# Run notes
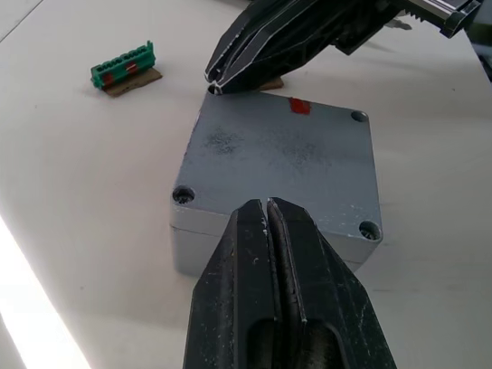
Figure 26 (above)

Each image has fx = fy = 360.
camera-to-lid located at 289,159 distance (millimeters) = 139
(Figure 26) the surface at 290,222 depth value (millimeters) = 75
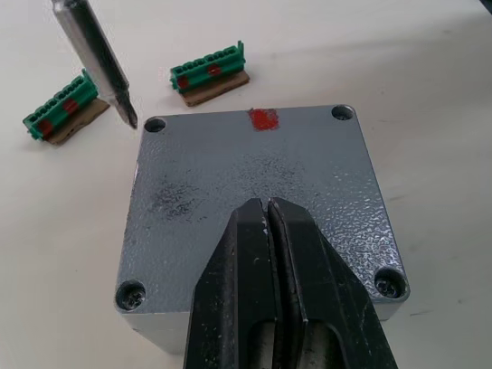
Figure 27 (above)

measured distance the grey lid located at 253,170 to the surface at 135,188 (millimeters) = 38
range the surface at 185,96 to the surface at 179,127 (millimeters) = 90
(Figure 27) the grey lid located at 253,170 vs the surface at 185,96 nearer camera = grey lid located at 253,170
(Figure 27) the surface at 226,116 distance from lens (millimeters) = 127
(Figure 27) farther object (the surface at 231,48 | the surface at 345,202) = surface at 231,48
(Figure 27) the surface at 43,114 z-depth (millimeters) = 188
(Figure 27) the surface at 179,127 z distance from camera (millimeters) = 125
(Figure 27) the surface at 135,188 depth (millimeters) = 110
